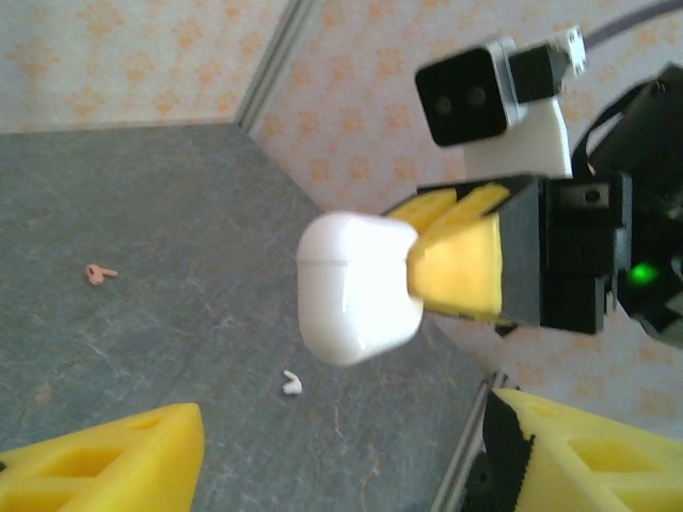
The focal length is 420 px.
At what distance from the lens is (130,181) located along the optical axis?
0.599 meters

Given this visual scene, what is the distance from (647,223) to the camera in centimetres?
25.0

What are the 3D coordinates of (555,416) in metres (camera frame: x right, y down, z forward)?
(0.041, 0.030, 0.079)

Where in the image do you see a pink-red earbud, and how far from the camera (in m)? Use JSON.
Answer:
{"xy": [99, 274], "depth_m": 0.464}

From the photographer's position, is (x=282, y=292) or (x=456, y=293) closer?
(x=456, y=293)

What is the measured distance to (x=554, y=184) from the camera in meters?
0.184

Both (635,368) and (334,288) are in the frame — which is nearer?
(334,288)

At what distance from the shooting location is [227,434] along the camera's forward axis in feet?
1.417

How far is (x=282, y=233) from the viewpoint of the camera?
71.1 centimetres

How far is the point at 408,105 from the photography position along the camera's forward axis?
0.735 meters

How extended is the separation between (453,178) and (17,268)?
2.076 ft

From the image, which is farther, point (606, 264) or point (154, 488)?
point (606, 264)

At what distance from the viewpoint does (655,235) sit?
0.804 feet

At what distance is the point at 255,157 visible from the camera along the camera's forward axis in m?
0.827

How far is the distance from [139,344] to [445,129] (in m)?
0.389

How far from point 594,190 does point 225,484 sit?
1.301ft

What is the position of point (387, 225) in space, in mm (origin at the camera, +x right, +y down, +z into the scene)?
(16, -10, 129)

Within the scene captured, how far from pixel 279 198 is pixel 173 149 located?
19.7 cm
